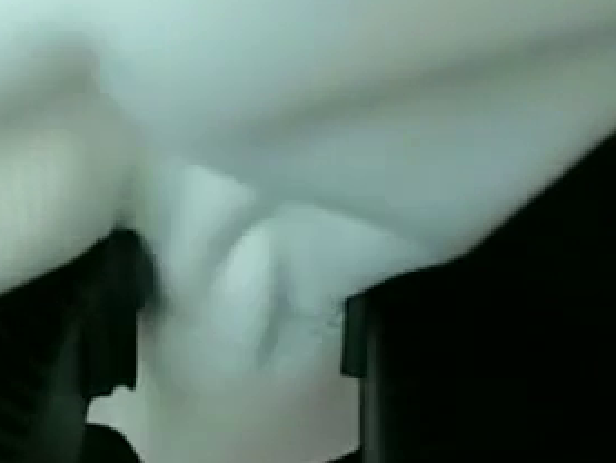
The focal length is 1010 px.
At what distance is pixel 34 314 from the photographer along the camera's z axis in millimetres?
129

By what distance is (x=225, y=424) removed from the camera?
0.515ft

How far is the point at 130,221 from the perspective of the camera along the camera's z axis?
5.79 inches

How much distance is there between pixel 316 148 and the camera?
130mm

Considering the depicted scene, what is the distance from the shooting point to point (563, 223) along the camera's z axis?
133 millimetres

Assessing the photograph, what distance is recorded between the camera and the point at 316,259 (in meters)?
0.14

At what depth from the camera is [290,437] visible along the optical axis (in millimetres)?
159

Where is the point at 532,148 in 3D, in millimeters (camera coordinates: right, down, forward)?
(29, -11, 132)

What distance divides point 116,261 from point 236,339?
0.069 feet

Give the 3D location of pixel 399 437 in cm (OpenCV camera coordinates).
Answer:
(0.9, 2.1, 10.9)

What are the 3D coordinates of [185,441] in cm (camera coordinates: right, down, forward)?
(-1.9, 3.2, 15.9)

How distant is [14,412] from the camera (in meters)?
0.11

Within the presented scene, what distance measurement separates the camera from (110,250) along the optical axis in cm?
14.3
